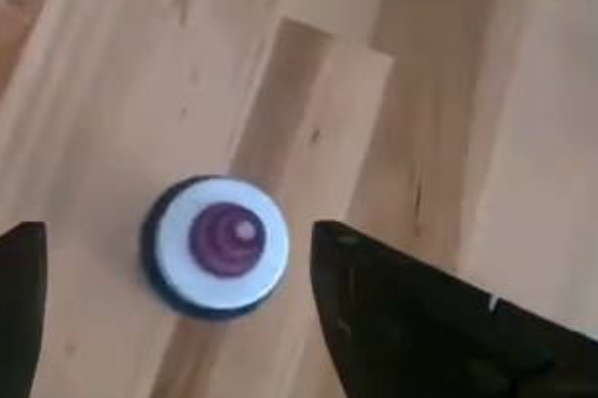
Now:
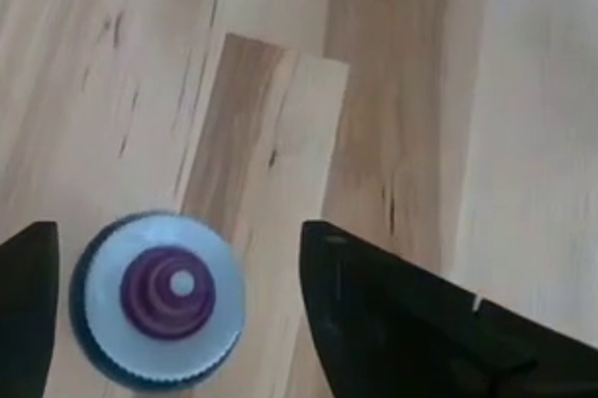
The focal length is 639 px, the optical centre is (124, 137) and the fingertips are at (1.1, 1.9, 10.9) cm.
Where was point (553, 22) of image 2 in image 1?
[594, 32]
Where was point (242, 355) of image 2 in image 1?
[276, 304]
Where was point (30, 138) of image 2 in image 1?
[99, 100]
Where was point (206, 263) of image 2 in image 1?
[261, 218]
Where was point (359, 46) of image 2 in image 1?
[404, 40]
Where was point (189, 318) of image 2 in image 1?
[245, 260]
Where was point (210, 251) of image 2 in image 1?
[263, 209]
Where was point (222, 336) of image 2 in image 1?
[267, 277]
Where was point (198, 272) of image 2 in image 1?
[256, 223]
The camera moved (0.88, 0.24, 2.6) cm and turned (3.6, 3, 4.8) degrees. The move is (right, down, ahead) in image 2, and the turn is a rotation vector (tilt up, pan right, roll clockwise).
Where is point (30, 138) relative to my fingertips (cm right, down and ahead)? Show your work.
Match in image 1: (99, 100)
Lens distortion: small
Without the rotation = (99, 100) rotated by (-3.6, -3, -4.8) degrees = (64, 144)
Parallax in x = 64 − 30 = 34 px
Pixels from centre = 64 − 124 = -60 px
Depth = (focal length × move right − pixels from centre × move ahead) / parallax = (639 × 0.88 − (-60) × 2.6) / 34 = (562.32 − (-156)) / 34 = 718.32 / 34 = 21.1 cm
Right of the camera = (x − centre x) × depth / focal length = (30 − 124) × 21.1 / 639 = -3.1 cm
Down from the camera = (y − centre y) × depth / focal length = (138 − 137) × 21.1 / 639 = 0.0 cm
From the fingertips = (right, down, depth) − fingertips = (-3.1, 0.0, 21.1) − (1.1, 1.9, 10.9) = (-4.2, -1.9, 10.2) cm
Between the fingers? no
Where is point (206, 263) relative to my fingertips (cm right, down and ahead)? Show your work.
Match in image 1: (261, 218)
Lens distortion: small
Without the rotation = (261, 218) rotated by (-3.6, -3, -4.8) degrees = (235, 248)
Parallax in x = 235 − 206 = 29 px
Pixels from centre = 235 − 124 = 111 px
Depth = (focal length × move right − pixels from centre × move ahead) / parallax = (639 × 0.88 − 111 × 2.6) / 29 = (562.32 − 288.6) / 29 = 273.72 / 29 = 9.4 cm
Right of the camera = (x − centre x) × depth / focal length = (206 − 124) × 9.4 / 639 = 1.2 cm
Down from the camera = (y − centre y) × depth / focal length = (263 − 137) × 9.4 / 639 = 1.9 cm
From the fingertips = (right, down, depth) − fingertips = (1.2, 1.9, 9.4) − (1.1, 1.9, 10.9) = (0.1, 0.0, -1.5) cm
Between the fingers? yes
